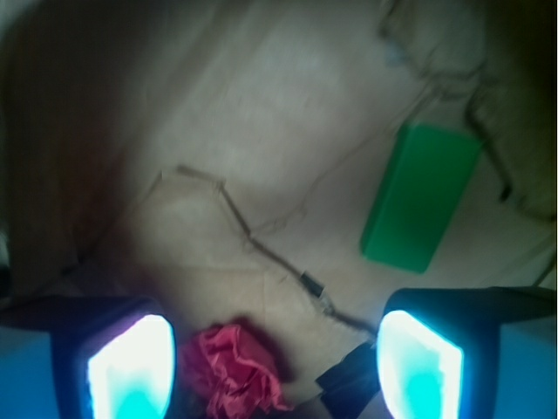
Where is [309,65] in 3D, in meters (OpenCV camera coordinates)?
(0.019, -0.064, 0.121)

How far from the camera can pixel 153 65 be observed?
130 mm

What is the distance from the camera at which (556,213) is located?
0.396 feet

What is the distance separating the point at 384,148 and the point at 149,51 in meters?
0.116

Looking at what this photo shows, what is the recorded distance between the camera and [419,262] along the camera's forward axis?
0.429 ft

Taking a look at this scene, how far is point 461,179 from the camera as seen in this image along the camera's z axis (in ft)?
0.383

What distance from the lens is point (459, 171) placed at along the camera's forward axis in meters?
0.116

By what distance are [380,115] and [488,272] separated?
0.094m

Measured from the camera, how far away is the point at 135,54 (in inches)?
5.12

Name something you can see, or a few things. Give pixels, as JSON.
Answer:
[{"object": "red paper", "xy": [231, 367]}, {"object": "green block", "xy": [418, 197]}]

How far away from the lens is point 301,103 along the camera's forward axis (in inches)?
4.96

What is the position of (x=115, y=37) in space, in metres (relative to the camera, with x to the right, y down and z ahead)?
(-0.071, -0.084, 0.129)

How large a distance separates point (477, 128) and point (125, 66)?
163mm

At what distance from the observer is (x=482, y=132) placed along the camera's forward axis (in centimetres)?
11.8
